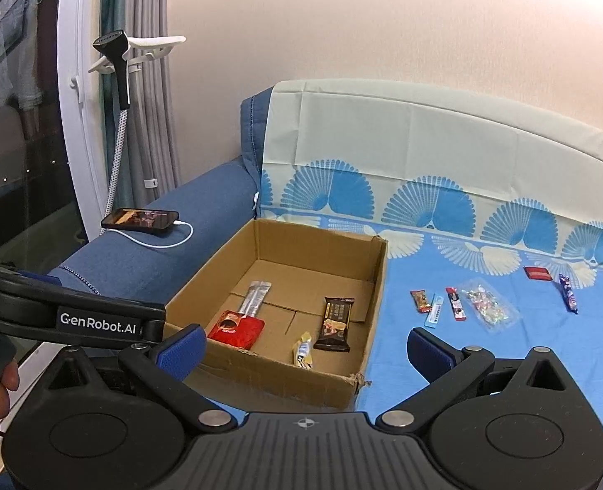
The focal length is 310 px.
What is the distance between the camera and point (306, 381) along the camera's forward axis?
12.98 inches

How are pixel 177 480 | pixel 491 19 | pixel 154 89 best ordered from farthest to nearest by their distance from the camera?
pixel 154 89, pixel 491 19, pixel 177 480

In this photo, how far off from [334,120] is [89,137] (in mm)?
952

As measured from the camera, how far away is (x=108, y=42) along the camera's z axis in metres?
0.612

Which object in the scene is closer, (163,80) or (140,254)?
(140,254)

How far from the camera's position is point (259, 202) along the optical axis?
91.5 centimetres

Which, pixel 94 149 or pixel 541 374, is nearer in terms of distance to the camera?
pixel 541 374

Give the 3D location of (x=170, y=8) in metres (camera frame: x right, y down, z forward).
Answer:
(-0.540, -0.975, 0.917)

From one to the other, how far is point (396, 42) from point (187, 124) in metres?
0.847

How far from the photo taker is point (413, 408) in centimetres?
5.9

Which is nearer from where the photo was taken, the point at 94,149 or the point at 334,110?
the point at 334,110

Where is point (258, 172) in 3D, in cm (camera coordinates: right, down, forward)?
(-12.8, -21.4, 90.0)

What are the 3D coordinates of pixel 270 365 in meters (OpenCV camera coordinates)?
(-0.036, 0.138, 0.337)

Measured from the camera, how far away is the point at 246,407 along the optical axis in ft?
1.293

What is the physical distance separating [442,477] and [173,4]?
1453mm

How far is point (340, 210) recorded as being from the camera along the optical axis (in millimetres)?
893

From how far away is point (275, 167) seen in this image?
2.900 feet

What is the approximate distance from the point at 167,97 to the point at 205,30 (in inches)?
12.20

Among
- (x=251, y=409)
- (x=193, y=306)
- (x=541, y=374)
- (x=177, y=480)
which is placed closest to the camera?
(x=177, y=480)

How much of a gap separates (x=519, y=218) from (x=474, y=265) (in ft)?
0.755

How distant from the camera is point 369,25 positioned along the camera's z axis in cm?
79.7

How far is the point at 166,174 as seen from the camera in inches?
45.65

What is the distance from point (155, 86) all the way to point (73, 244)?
783mm
